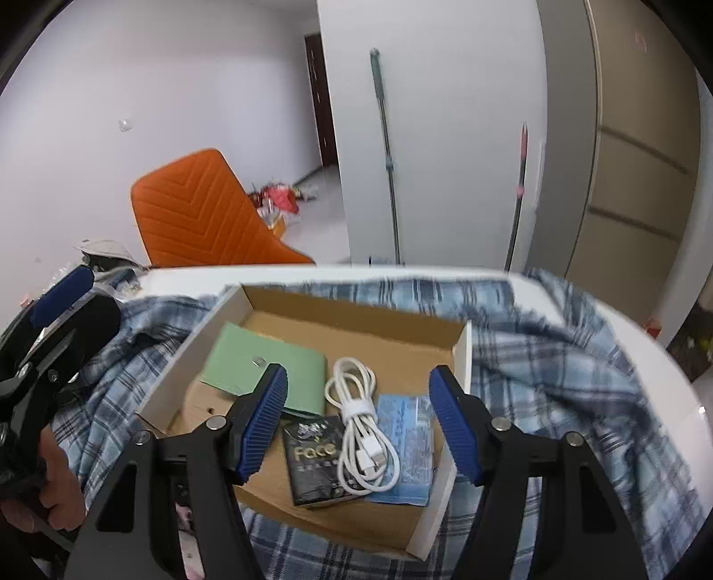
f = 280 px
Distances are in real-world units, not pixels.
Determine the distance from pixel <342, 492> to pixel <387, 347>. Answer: 14.0 centimetres
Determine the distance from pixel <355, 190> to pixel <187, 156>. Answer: 80.1 centimetres
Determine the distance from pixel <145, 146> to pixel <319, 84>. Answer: 281.5 centimetres
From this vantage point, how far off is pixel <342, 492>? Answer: 14.1 centimetres
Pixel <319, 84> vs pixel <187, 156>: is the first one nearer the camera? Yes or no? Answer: no
